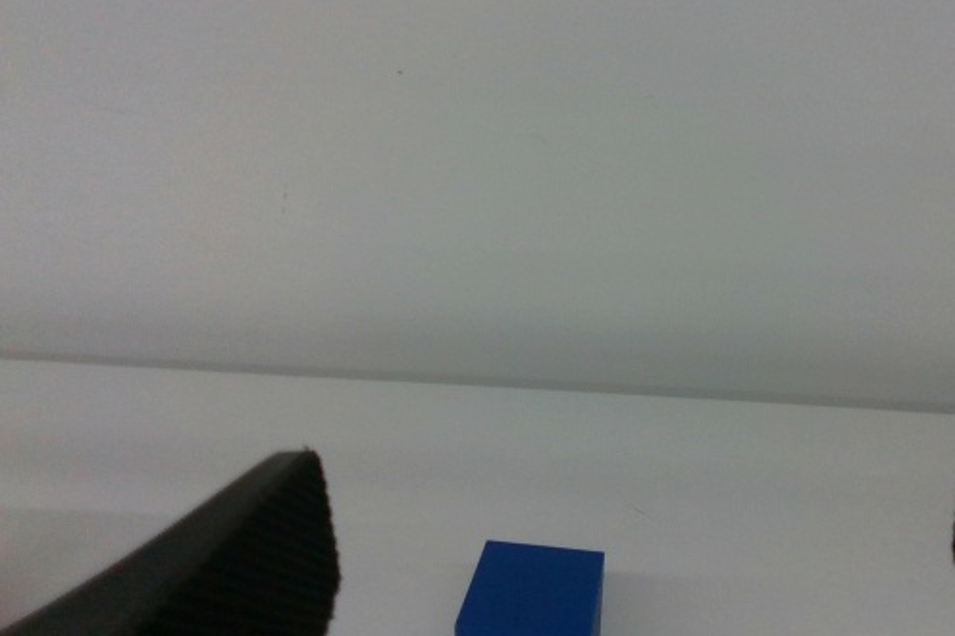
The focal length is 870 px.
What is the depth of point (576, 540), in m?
0.454
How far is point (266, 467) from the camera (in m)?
0.111
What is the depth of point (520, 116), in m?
0.588
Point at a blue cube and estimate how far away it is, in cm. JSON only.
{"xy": [536, 584], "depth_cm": 38.0}
